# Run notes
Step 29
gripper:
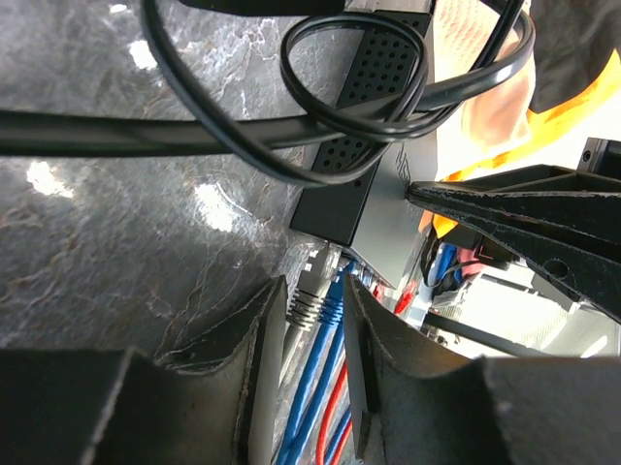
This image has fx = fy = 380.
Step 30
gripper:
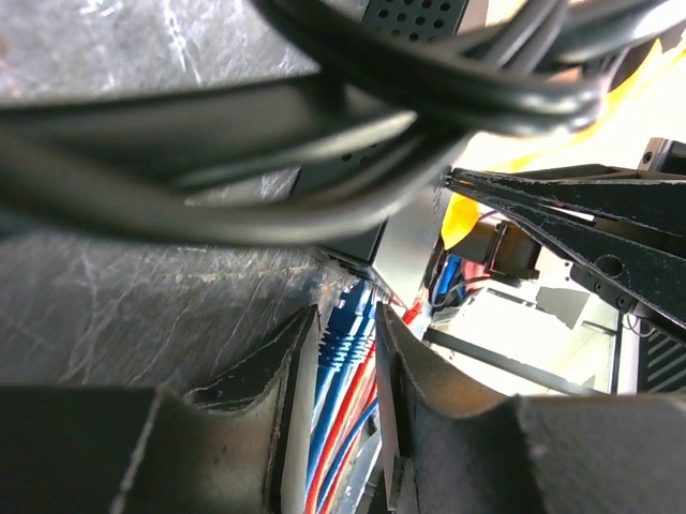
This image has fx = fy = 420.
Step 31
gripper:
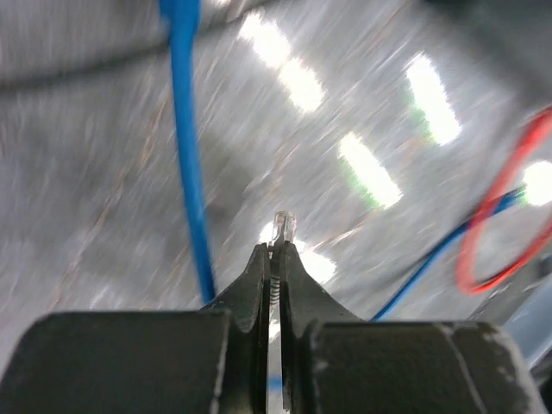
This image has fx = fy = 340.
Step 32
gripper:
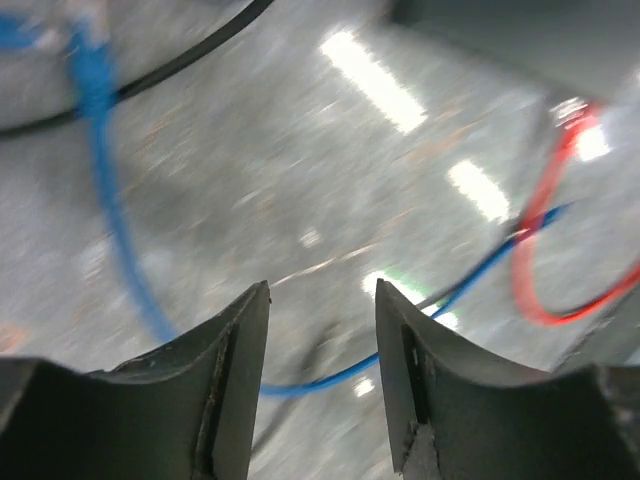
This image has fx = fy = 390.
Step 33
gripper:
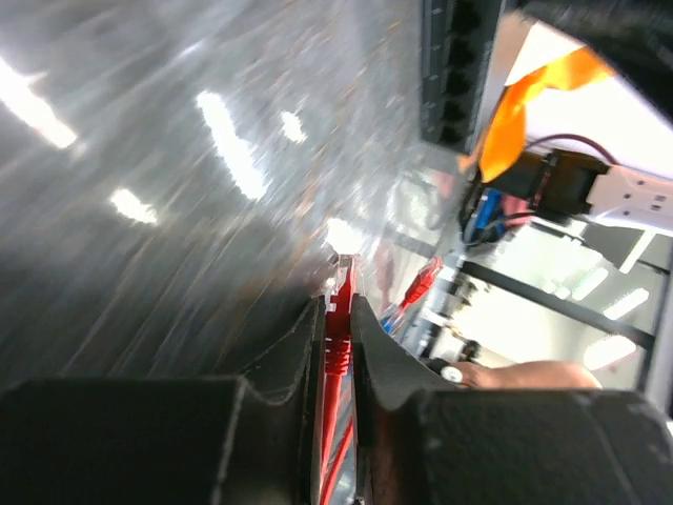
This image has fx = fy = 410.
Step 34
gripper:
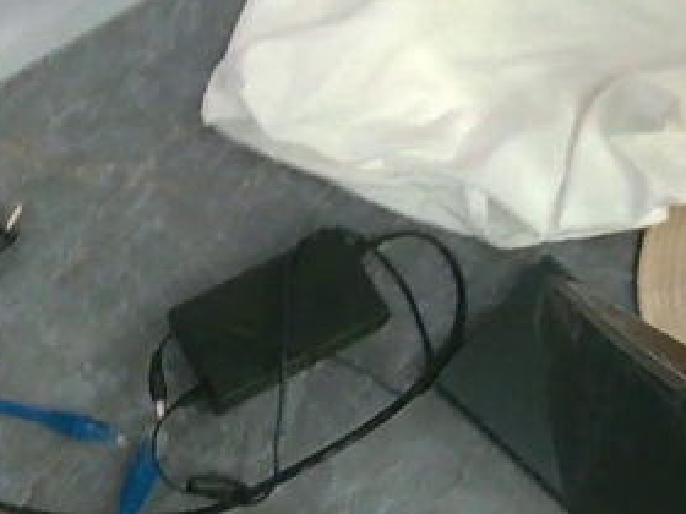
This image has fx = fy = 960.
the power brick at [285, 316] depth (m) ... 0.511
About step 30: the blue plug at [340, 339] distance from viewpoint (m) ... 0.175
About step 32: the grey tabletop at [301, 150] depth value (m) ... 0.204
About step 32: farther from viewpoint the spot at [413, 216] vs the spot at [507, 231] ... spot at [507, 231]
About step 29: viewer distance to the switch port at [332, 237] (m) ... 0.141
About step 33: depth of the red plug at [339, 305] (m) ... 0.139
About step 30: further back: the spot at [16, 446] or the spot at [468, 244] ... spot at [468, 244]
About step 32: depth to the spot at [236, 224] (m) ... 0.209
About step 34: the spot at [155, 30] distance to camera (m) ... 0.595
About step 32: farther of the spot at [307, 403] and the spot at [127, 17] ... spot at [307, 403]
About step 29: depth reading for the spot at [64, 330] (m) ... 0.072
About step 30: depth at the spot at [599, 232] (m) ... 0.165
